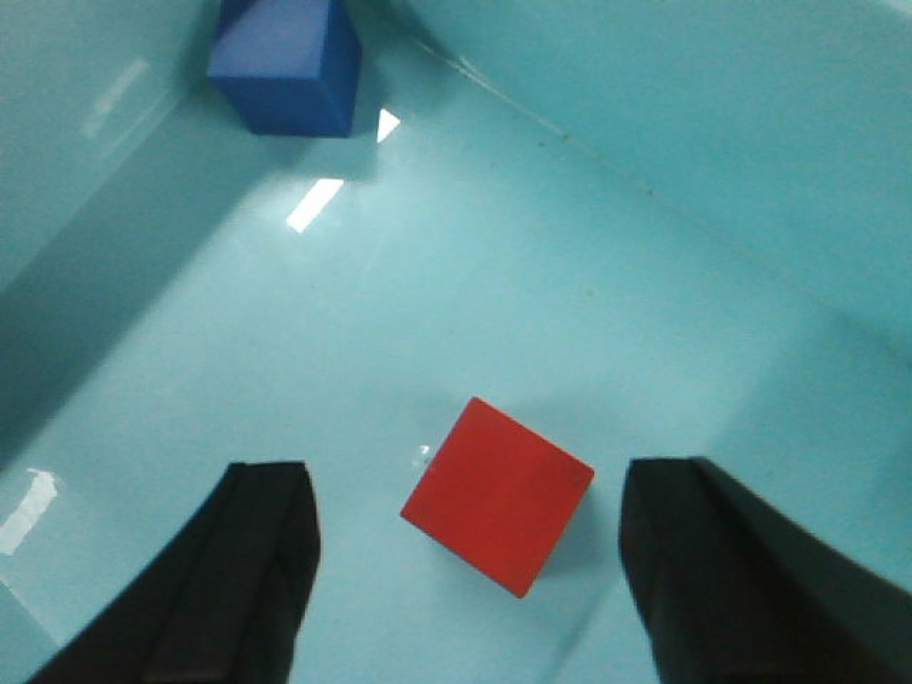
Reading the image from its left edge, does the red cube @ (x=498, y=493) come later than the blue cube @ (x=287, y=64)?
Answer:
yes
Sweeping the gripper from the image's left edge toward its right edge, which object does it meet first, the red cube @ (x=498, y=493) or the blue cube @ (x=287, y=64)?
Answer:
the blue cube
